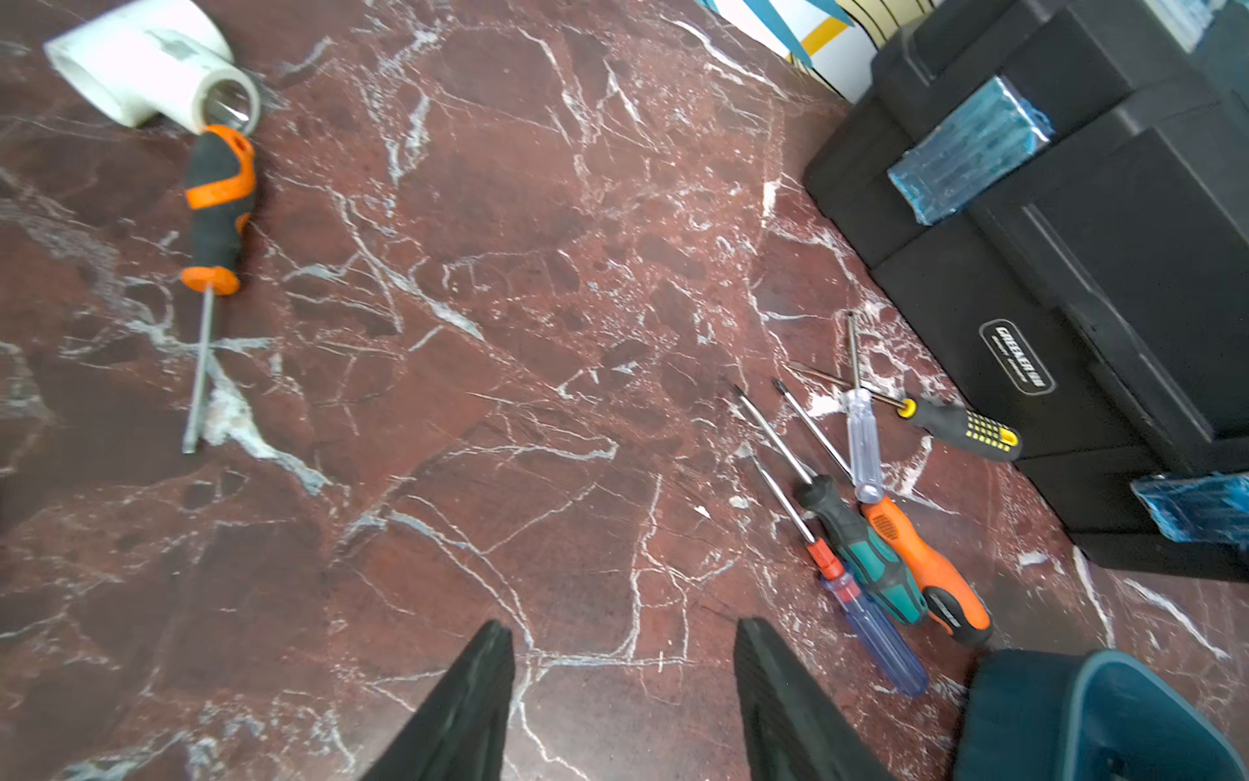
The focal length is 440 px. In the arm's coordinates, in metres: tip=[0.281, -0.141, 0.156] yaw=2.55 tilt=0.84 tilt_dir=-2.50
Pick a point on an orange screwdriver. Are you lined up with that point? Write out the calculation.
Orange screwdriver: pixel (956, 608)
Going straight down, the gripper lands at: (523, 580)
Gap right in the picture ≈ 0.263 m
Gap up in the picture ≈ -0.020 m
Picture right, in the arm's axes = (cos(yaw), sin(yaw)) = (cos(2.55), sin(2.55)) = (-0.830, 0.558)
Picture up, in the arm's axes = (-sin(yaw), cos(yaw)) = (-0.558, -0.830)
Move = gap right × picture right + gap up × picture up = 0.263 × (-0.830, 0.558) + (-0.020) × (-0.558, -0.830) = (-0.207, 0.163) m
Target = tip + move = (0.281, -0.141) + (-0.207, 0.163) = (0.074, 0.022) m
Length of the move = √((-0.207)² + 0.163²) = 0.263 m
Lined up (within 0.02 m)? 0.263 ≥ 0.02, so no
